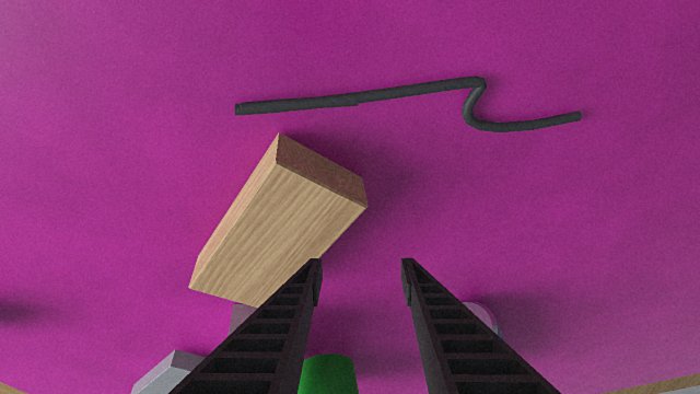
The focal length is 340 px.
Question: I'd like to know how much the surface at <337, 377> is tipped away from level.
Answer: Approximately 85 deg.

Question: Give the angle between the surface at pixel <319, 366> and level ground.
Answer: Approximately 85 deg.

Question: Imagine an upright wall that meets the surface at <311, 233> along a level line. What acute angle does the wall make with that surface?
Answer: Approximately 90 deg.

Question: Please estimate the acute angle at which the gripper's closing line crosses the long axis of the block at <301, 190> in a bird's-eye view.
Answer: Approximately 52 deg.

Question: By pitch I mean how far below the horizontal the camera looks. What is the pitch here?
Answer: Approximately 50 deg.

